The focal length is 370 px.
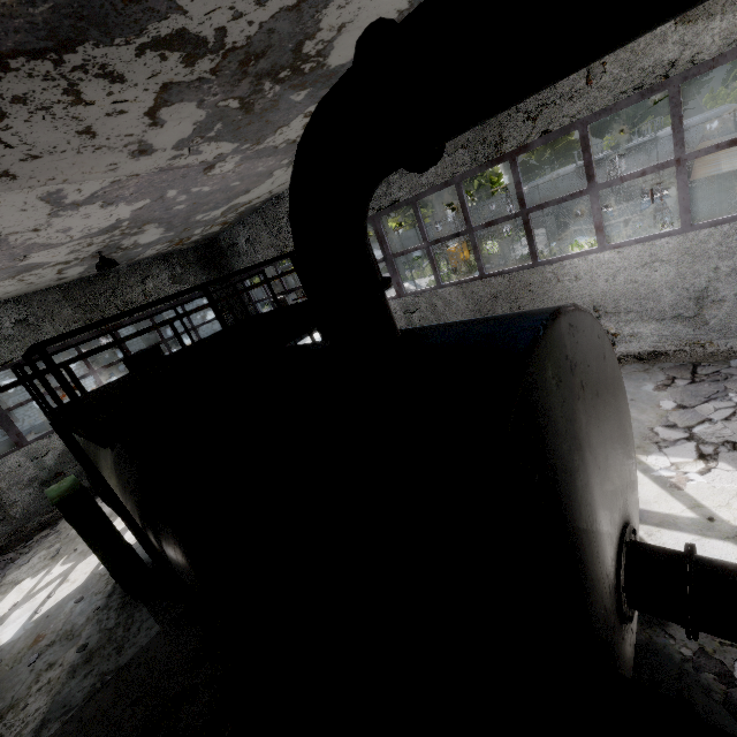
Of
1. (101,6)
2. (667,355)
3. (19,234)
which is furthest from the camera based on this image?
(667,355)

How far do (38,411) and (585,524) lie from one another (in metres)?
38.9

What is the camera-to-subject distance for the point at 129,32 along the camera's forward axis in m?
3.26

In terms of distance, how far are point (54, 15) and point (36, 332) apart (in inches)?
494

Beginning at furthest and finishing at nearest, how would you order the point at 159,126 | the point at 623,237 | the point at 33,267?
1. the point at 623,237
2. the point at 33,267
3. the point at 159,126

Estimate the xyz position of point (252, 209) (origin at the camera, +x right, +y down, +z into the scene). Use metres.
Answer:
(-4.06, -5.60, 12.94)

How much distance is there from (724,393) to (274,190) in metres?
12.0

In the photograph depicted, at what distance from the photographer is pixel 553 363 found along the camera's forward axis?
2.24m

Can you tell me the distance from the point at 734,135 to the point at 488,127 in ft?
42.4

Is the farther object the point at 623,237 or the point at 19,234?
the point at 623,237

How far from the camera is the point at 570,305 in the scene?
2.60 meters

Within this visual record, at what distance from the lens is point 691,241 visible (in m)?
6.63

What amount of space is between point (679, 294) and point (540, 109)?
4.43 m

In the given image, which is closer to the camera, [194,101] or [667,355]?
[194,101]

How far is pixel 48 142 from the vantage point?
4.37m

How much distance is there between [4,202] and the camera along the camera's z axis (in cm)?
536

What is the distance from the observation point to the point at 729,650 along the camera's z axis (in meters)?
3.42

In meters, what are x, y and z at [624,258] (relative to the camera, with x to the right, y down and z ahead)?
(5.11, -2.19, 7.35)

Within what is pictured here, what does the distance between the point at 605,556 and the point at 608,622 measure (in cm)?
51

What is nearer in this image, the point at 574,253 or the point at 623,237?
the point at 574,253

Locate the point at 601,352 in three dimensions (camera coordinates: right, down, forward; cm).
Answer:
(198, -13, 312)

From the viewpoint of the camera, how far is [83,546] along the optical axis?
9.88 m

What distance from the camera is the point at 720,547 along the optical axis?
166 inches
